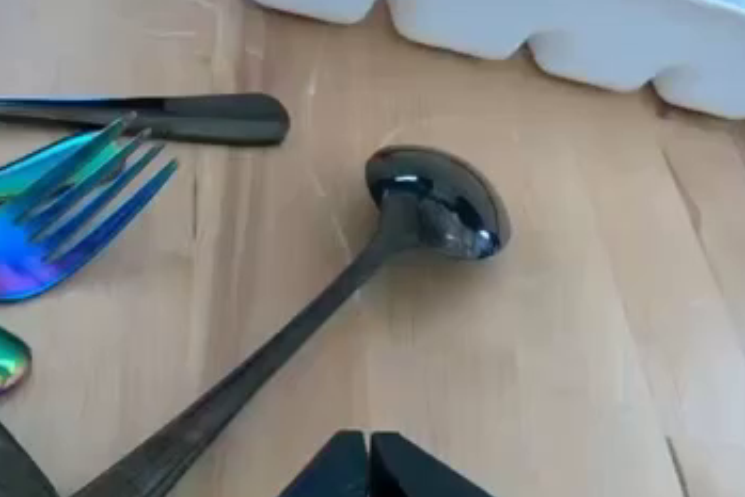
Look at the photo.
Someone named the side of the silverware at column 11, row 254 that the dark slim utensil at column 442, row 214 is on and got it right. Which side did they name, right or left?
right
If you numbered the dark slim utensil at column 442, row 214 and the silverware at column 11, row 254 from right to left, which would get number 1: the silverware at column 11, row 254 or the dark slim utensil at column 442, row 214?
the dark slim utensil
